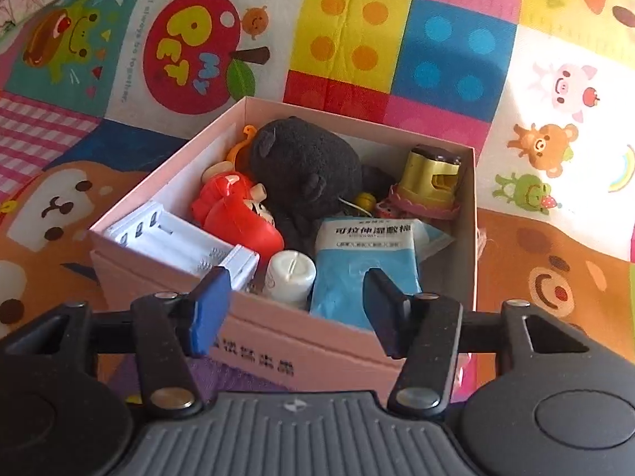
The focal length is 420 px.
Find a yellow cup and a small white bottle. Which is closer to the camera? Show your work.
Yellow cup: pixel (432, 178), depth ≈ 28.1 cm
Small white bottle: pixel (292, 273), depth ≈ 21.6 cm
Compare the depths: 21.6 < 28.1
Answer: small white bottle
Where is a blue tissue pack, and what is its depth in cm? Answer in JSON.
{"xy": [362, 253], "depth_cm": 23.0}
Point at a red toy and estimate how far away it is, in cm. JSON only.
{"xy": [240, 214], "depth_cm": 24.6}
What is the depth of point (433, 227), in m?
0.282
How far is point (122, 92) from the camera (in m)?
0.432
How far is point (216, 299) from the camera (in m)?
0.108
